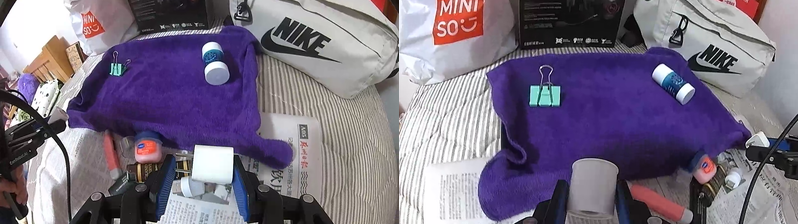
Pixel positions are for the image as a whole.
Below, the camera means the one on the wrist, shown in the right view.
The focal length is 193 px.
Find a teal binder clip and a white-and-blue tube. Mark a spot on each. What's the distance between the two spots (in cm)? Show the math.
Teal binder clip: pixel (544, 96), depth ≈ 24.9 cm
White-and-blue tube: pixel (673, 84), depth ≈ 29.1 cm
Difference across the image ≈ 20.1 cm
Depth difference = 29.1 - 24.9 = 4.2 cm
Distance = sqrt(difference across the image^2 + depth difference^2) = sqrt(20.1^2 + 4.2^2) = 20.5 cm
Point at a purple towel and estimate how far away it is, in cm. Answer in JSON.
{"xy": [609, 113], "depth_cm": 26.1}
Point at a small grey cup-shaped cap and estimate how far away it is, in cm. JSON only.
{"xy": [593, 187], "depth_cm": 10.2}
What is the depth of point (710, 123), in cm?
28.4
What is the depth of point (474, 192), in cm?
17.0
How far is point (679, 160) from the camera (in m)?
0.207
